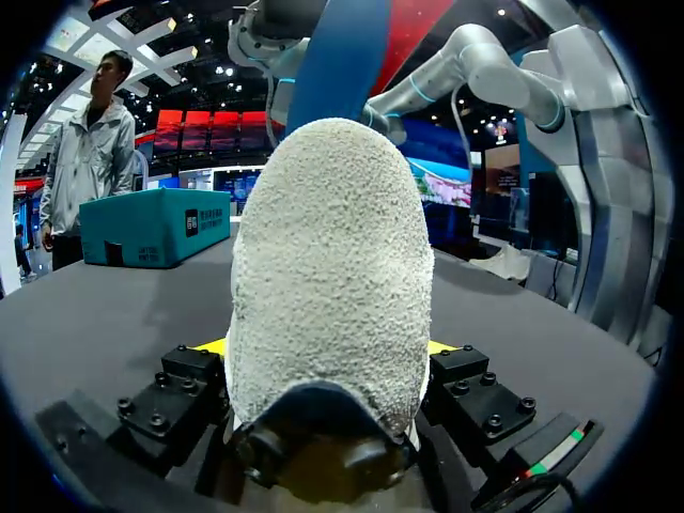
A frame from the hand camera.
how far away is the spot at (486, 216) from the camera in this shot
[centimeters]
around 418.2 centimeters

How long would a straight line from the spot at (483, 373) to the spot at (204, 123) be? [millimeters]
around 6357 millimeters

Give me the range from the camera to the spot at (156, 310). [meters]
around 0.184 meters

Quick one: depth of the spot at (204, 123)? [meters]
around 4.284 meters

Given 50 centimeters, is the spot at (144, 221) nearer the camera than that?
yes

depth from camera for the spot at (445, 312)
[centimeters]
around 22.3 centimeters

